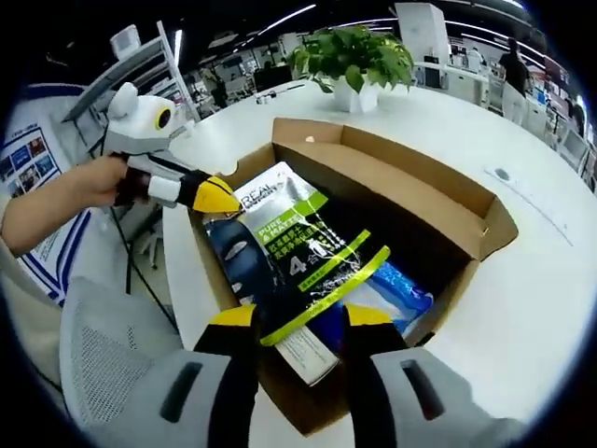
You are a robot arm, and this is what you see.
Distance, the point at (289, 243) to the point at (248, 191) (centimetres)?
8.2

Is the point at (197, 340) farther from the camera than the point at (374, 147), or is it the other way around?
point at (374, 147)

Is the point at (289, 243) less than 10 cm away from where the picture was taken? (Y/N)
N

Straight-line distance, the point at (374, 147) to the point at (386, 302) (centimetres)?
26.0

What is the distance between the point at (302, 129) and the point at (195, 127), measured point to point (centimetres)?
121.8

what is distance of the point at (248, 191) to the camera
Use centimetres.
20.9

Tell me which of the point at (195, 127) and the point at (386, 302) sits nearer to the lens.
point at (386, 302)

